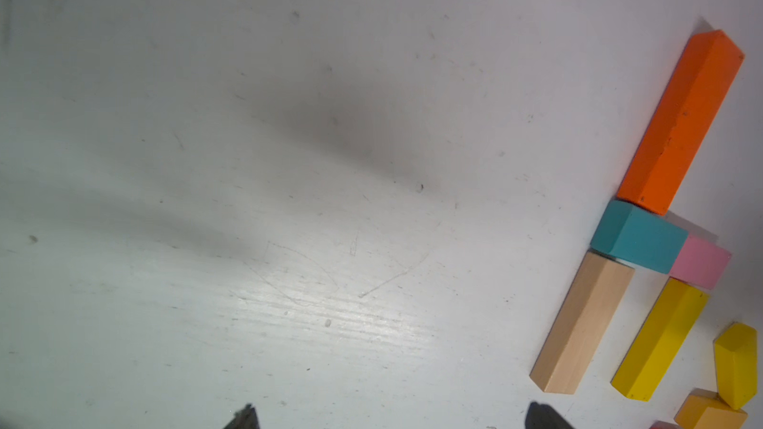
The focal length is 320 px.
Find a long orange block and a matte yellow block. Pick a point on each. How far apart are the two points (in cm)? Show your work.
Long orange block: pixel (706, 70), depth: about 16.7 cm
Matte yellow block: pixel (678, 307), depth: about 23.0 cm
Offset across the image: about 13.5 cm
Depth offset = 23.0 - 16.7 = 6.3 cm
Total distance = sqrt(offset across the image^2 + depth offset^2) = sqrt(13.5^2 + 6.3^2) = 14.9 cm
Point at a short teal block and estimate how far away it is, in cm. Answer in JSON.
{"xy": [633, 236], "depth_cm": 18.8}
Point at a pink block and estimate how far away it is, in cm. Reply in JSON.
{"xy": [700, 263], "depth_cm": 22.1}
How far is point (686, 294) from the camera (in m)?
0.228
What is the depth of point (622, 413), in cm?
27.4
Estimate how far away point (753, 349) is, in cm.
28.6
